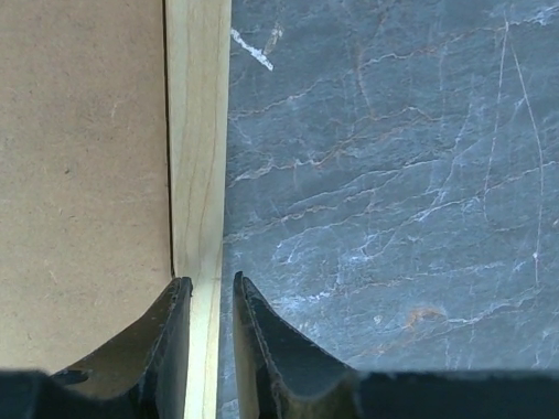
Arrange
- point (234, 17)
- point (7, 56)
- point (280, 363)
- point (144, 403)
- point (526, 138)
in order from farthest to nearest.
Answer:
point (526, 138) > point (234, 17) > point (7, 56) > point (280, 363) > point (144, 403)

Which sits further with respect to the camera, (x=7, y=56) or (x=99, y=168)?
(x=99, y=168)

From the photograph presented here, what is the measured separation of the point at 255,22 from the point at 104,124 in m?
0.050

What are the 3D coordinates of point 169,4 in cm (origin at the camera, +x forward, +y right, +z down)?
(11.8, -2.8, -5.1)

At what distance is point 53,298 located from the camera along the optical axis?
0.149 m

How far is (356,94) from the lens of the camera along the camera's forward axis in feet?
0.510

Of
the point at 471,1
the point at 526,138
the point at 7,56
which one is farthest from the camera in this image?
the point at 526,138

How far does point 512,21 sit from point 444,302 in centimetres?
11.7

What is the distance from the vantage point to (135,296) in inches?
6.29

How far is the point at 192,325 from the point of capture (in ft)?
0.569

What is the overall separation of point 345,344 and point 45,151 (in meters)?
0.152

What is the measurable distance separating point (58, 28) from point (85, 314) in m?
0.094

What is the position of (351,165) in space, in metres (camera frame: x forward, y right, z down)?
(0.168, 0.024, -0.015)

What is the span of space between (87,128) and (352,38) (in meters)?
0.081

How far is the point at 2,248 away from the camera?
13.5 cm

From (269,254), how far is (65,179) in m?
0.078

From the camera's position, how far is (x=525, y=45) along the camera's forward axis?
0.542 ft

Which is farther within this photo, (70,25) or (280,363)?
(70,25)

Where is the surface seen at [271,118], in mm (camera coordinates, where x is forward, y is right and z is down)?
(150, -3, -28)

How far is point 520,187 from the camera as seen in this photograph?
0.649 feet

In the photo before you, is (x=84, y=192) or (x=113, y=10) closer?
(x=113, y=10)

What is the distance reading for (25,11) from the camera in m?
0.108

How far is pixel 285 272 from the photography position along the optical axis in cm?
18.5
